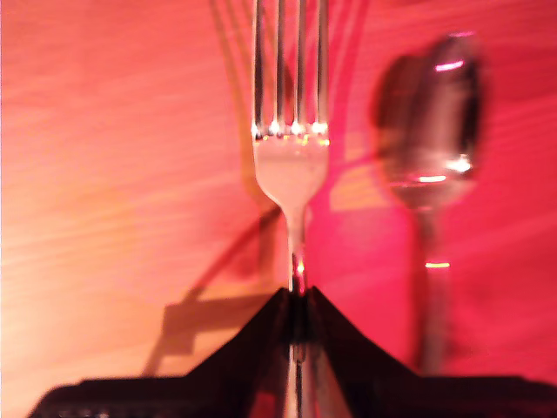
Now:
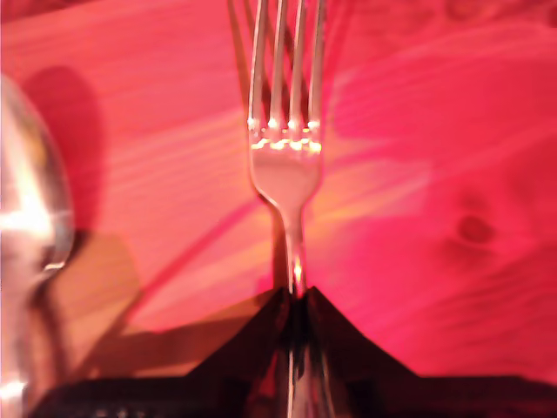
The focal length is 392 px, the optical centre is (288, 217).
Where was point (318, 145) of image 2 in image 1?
moved
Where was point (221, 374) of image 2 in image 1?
on the gripper
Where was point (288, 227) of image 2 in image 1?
moved
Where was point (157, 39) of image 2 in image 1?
[529, 23]
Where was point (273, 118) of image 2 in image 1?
moved
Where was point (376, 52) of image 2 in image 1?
out of view
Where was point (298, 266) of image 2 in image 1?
moved
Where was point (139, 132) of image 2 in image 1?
[510, 99]
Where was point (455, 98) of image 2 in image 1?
out of view
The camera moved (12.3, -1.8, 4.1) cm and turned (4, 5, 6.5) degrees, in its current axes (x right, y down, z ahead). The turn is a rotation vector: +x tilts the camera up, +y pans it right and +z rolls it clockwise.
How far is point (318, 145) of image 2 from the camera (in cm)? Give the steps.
Match in image 1: it moved, so can't triangulate
Depth ≈ 14.3 cm
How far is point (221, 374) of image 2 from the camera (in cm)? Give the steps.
Match in image 1: it moves with the camera, so can't triangulate
Depth ≈ 8.0 cm
